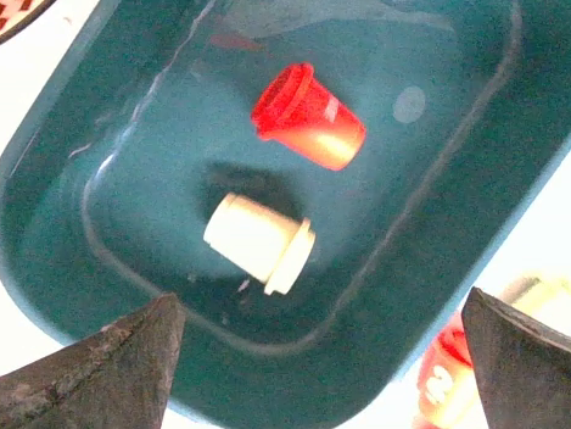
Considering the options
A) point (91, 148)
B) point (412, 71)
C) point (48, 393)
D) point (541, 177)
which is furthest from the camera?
point (412, 71)

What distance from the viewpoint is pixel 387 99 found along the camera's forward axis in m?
0.228

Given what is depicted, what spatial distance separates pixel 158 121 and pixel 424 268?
134mm

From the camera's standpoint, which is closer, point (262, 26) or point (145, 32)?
point (145, 32)

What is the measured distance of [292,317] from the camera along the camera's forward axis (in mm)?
238

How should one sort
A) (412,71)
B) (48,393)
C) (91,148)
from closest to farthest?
1. (48,393)
2. (91,148)
3. (412,71)

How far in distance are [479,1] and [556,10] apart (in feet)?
0.112

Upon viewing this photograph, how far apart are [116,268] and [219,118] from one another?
84mm

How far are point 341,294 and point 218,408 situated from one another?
0.276 ft

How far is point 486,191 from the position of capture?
198 millimetres

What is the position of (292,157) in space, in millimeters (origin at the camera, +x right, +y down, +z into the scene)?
(3, -27, 227)

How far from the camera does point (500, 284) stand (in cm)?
25.0

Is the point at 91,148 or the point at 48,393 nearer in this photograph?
the point at 48,393

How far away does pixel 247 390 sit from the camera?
0.205 metres

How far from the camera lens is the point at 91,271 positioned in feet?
0.686

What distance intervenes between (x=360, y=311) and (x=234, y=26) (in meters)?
0.143

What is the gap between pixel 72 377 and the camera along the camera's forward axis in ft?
0.270

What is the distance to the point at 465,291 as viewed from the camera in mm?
178

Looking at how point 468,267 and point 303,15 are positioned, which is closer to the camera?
point 468,267

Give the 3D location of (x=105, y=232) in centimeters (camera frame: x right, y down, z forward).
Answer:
(-8.3, 0.8, 21.9)

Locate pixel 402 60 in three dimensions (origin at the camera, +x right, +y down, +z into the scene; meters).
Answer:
(0.055, -0.072, 0.226)

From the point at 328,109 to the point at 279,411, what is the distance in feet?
0.414

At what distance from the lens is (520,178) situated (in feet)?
0.607
